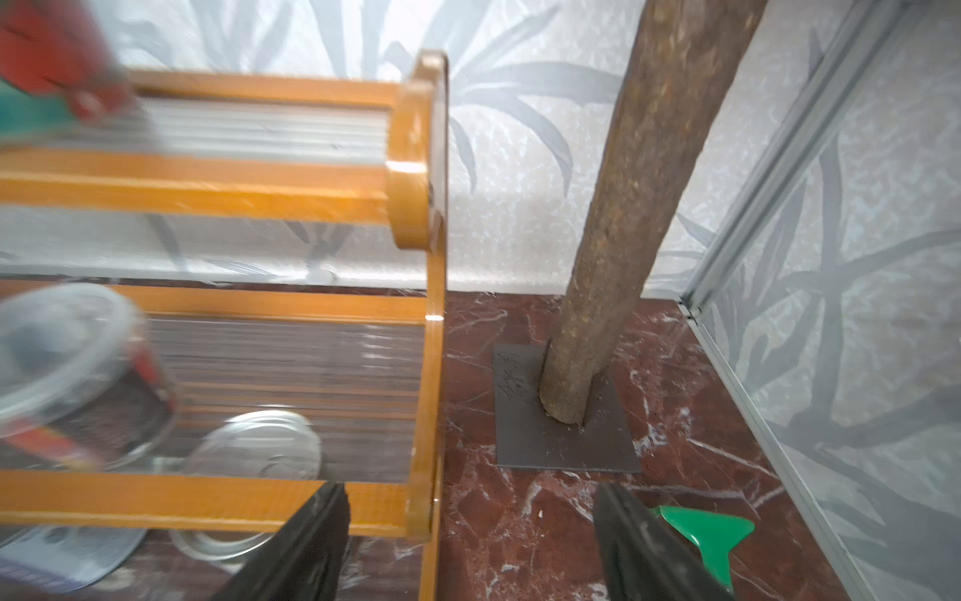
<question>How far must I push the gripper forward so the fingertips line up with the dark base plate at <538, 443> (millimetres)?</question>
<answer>189 millimetres</answer>
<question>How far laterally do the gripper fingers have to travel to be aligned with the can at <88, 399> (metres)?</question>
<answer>left: 0.160 metres</answer>
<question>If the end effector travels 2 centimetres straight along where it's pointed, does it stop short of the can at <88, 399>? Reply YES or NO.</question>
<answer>YES</answer>
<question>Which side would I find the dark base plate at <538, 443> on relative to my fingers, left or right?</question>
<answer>right</answer>
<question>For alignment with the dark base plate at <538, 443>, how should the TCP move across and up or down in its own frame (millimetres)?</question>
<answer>right: 69 millimetres, down: 188 millimetres</answer>
